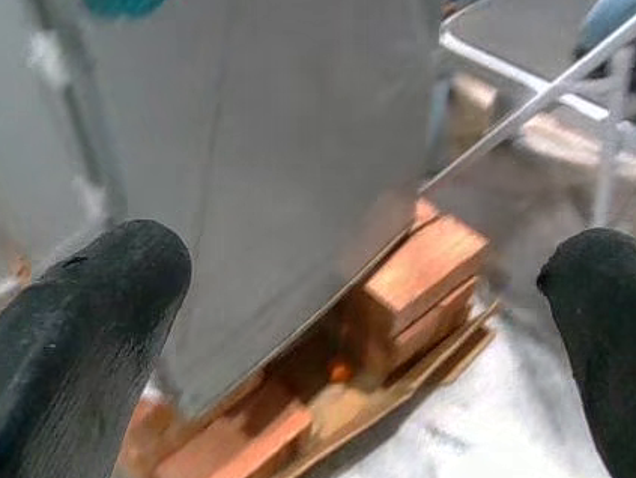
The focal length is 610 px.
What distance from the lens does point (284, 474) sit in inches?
32.24

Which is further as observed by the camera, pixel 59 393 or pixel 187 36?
pixel 187 36

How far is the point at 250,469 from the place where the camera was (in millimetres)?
802

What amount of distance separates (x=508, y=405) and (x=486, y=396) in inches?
1.40

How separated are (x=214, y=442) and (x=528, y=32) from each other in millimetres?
772

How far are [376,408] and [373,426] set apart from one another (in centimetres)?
3.8

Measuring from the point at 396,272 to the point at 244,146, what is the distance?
1.330 ft

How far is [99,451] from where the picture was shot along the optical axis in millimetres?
75

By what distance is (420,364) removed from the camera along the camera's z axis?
94.4 centimetres

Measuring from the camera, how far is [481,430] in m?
0.912

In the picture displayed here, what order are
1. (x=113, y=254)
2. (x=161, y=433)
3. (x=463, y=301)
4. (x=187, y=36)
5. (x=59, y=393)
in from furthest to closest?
1. (x=463, y=301)
2. (x=161, y=433)
3. (x=187, y=36)
4. (x=113, y=254)
5. (x=59, y=393)

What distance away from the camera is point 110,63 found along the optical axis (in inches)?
15.91

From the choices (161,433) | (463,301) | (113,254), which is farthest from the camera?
(463,301)

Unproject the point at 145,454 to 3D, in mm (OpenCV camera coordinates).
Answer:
(-219, 273, 772)

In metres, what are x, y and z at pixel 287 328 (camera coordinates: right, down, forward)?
(-0.037, 0.111, 0.759)

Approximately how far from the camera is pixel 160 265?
0.307 ft

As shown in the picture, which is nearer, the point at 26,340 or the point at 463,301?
the point at 26,340

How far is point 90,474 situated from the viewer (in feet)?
0.239

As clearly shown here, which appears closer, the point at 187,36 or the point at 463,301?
the point at 187,36

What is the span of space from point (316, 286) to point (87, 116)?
1.327ft

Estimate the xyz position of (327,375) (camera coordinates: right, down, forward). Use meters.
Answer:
(0.014, 0.212, 0.951)

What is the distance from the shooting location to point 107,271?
8.1 cm

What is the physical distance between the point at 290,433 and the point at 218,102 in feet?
1.691
